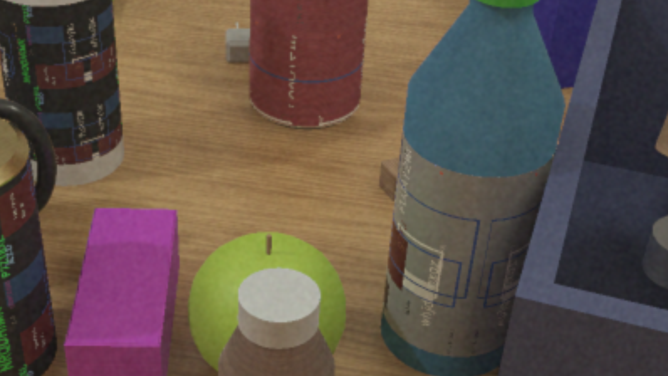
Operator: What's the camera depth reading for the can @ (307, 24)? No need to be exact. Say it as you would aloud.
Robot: Six hundred fifty-five millimetres
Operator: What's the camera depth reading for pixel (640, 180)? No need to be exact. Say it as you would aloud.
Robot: Six hundred seventy-one millimetres
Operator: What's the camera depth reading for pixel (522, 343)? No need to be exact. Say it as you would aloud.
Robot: Four hundred five millimetres
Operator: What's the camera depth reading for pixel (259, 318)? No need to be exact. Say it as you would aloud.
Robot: Three hundred eighty millimetres
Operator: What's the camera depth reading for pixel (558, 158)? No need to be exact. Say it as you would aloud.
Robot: Four hundred seventy millimetres
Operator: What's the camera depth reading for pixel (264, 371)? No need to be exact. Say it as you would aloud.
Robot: Three hundred ninety millimetres
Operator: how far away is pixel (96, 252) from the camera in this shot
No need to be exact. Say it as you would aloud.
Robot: Five hundred twenty-seven millimetres
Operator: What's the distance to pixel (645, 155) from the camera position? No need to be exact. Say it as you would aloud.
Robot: Six hundred seventy-one millimetres
